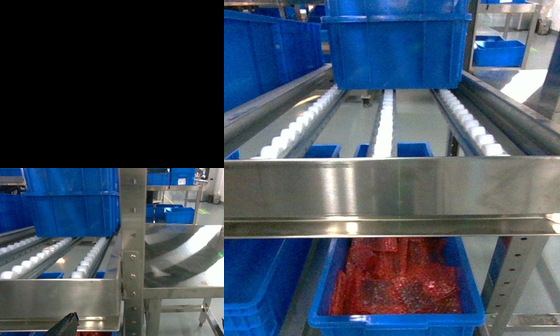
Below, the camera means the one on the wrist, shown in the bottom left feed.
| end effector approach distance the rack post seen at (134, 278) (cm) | 28.4 |
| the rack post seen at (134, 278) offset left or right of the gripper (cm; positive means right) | -1.1 |
